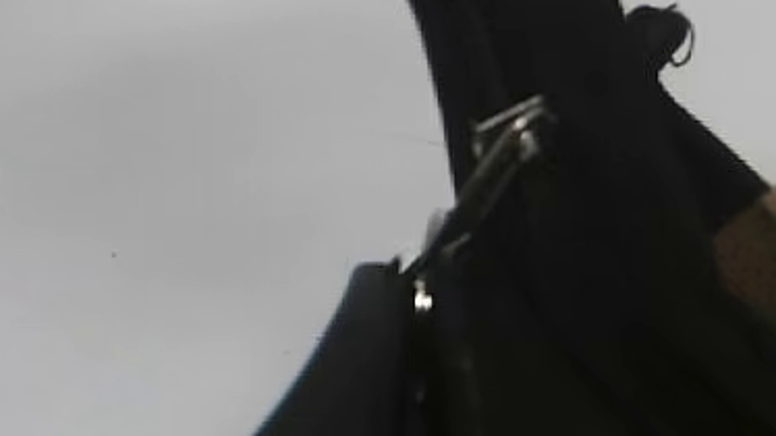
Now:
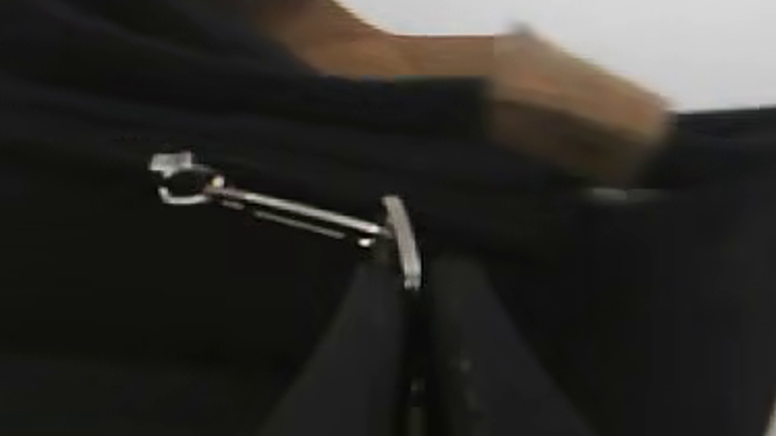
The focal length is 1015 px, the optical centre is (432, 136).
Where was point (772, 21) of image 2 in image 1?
out of view
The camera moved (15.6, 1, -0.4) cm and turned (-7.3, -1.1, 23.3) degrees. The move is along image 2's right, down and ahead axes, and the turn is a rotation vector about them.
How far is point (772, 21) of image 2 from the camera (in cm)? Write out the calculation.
Match in image 1: out of view, so can't triangulate
Estimated depth: about 35.0 cm
